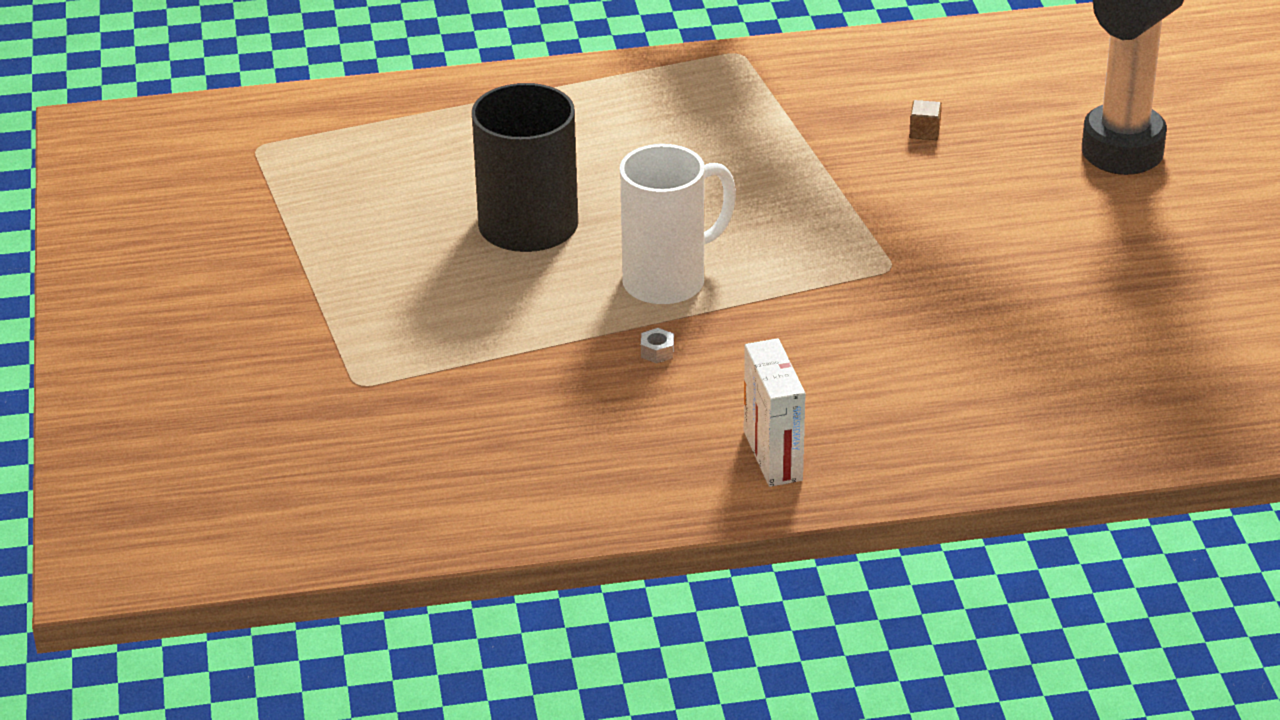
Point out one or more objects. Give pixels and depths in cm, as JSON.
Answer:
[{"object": "box", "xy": [774, 412], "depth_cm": 209.6}, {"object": "mug", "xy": [667, 221], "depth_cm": 227.2}]

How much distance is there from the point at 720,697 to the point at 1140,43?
3.788ft

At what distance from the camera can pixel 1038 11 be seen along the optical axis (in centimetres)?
268.3

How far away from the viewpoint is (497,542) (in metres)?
2.095

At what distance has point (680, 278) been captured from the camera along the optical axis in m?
2.311

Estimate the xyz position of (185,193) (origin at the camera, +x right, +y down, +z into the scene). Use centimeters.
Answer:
(-39.6, -14.5, 246.1)

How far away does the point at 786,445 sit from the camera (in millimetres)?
2118

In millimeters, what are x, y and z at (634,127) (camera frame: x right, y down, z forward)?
(-5, -209, 2532)

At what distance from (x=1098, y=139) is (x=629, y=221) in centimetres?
44.5

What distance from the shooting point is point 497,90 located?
2.374 meters

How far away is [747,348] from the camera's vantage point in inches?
84.07

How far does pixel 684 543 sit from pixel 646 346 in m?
0.224

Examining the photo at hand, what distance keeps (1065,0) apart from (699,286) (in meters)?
2.323

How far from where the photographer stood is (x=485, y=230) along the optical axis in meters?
2.393

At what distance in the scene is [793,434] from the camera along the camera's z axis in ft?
6.934

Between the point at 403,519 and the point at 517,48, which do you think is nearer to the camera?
the point at 403,519

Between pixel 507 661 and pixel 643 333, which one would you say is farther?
pixel 507 661
